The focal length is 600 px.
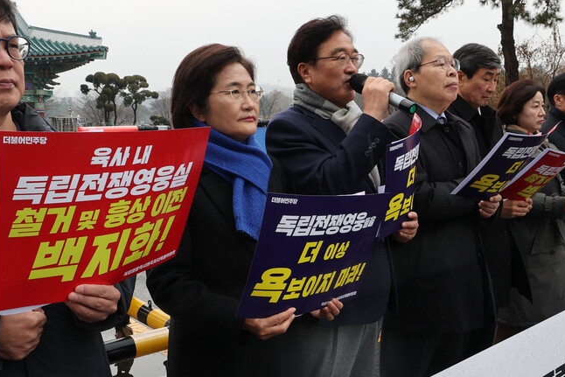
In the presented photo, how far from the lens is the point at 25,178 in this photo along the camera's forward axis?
3.59 ft

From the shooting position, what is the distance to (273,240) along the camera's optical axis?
143 cm

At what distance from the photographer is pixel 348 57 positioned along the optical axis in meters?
2.24

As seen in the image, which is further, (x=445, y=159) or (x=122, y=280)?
(x=445, y=159)

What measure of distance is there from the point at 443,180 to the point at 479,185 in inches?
6.8

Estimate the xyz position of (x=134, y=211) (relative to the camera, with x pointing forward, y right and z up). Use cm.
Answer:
(129, -32, -5)

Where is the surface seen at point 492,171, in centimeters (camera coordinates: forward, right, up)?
(238, 84, 7)

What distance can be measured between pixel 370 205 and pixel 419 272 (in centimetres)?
92

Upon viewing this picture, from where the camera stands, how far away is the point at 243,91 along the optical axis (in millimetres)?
1884

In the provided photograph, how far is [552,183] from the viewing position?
328cm

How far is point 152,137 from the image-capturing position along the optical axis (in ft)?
4.15

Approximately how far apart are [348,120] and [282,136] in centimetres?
26

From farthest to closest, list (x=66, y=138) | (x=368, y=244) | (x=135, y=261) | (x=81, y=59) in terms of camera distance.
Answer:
1. (x=81, y=59)
2. (x=368, y=244)
3. (x=135, y=261)
4. (x=66, y=138)

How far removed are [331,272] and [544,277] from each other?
6.47 feet

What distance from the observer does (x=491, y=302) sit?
8.22ft

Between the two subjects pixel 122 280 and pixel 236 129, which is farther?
pixel 236 129

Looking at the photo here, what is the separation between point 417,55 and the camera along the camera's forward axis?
259 cm

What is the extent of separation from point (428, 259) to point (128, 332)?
2.14 m

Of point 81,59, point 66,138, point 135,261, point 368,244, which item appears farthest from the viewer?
point 81,59

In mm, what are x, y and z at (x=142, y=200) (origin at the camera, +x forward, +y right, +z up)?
(1304, -302, -27)

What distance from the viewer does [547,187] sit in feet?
10.7

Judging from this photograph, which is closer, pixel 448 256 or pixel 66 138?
pixel 66 138

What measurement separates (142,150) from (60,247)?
10.0 inches
